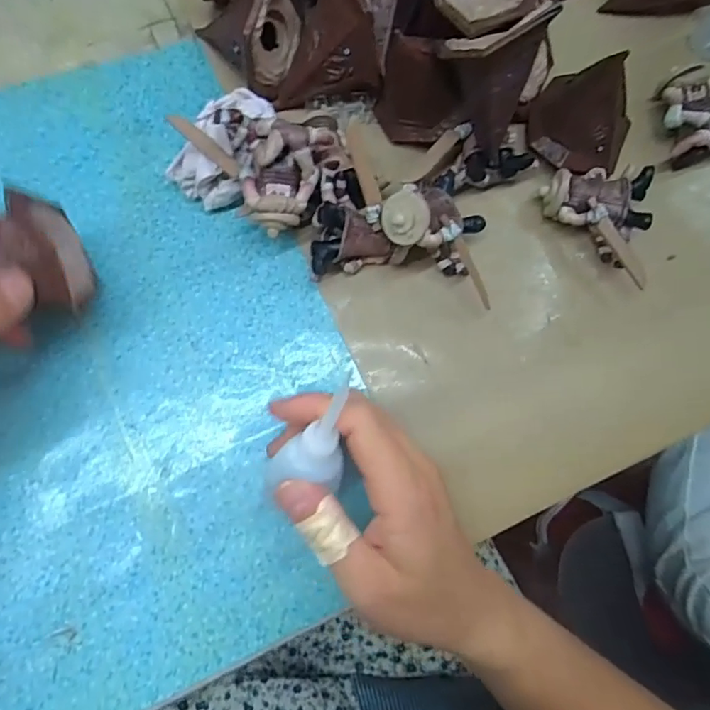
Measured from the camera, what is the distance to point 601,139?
331mm

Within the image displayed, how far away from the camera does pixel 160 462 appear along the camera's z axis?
291 mm

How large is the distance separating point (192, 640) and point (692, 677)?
52.9cm

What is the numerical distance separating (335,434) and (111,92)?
26.6 centimetres

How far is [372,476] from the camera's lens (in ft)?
0.749

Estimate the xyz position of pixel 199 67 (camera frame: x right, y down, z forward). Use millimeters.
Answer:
(-101, -184, 341)

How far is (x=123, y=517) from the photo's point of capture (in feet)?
0.927

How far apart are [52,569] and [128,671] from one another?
0.065m

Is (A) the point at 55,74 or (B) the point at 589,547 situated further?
(B) the point at 589,547

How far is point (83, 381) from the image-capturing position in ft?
0.967

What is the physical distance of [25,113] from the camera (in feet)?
1.059

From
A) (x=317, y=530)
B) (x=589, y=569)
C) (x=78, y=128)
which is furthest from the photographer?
(x=589, y=569)

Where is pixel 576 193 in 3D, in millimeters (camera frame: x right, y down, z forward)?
(128, -94, 326)

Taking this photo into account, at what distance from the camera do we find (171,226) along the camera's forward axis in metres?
0.318

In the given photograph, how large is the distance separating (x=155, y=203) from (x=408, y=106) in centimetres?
16.0

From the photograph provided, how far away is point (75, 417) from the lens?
11.43 inches

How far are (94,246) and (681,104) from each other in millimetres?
359

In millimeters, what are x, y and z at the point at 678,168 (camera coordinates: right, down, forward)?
(203, -118, 358)

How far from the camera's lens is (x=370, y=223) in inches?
11.61

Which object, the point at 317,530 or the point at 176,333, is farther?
the point at 176,333

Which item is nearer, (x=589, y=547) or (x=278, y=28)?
(x=278, y=28)

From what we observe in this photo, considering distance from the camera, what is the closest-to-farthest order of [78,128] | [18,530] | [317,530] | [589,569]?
[317,530], [18,530], [78,128], [589,569]

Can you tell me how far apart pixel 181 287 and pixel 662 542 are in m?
0.466
